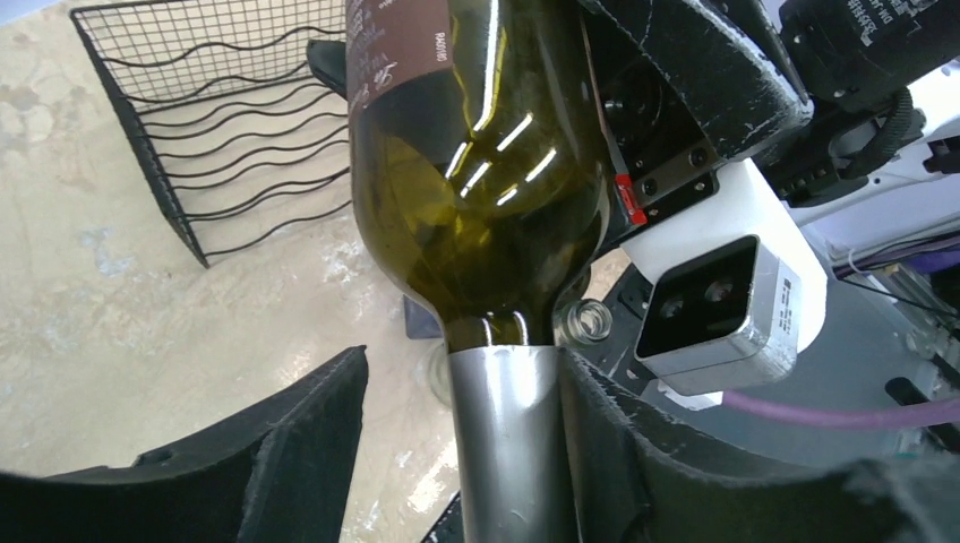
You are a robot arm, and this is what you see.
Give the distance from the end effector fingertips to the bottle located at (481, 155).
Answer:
It's 2.5 inches.
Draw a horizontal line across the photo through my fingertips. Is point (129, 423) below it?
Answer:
Yes.
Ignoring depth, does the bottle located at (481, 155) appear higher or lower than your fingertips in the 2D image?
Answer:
In the 2D image, the bottle located at (481, 155) appears higher than the fingertips.
